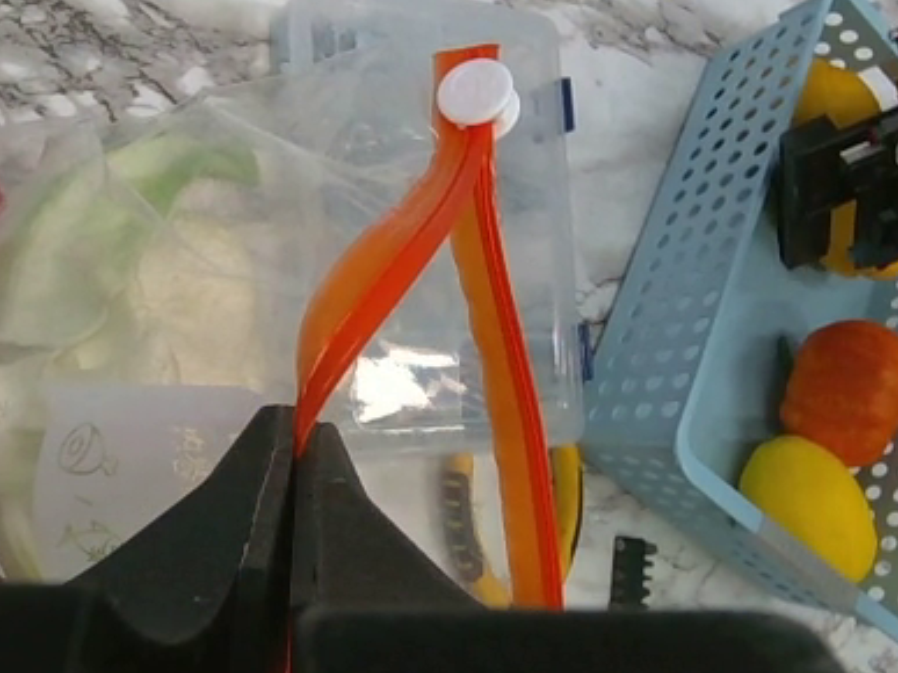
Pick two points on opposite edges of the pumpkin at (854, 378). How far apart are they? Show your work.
Physical span ≈ 7.2 cm
Edges: (822, 444), (881, 326)
Span in the image = √((881 − 822)² + (444 − 326)²) = 132 px
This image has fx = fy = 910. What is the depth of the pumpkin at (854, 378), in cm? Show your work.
Distance = focal length × physical span / span in the image = 910 × 7.2 / 132 = 49.6 cm
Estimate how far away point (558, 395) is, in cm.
41.9
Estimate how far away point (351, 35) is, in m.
0.38
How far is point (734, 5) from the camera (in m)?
0.56
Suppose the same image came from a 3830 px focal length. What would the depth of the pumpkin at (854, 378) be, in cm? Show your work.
Distance = focal length × physical span / span in the image = 3830 × 7.2 / 132 = 208.9 cm
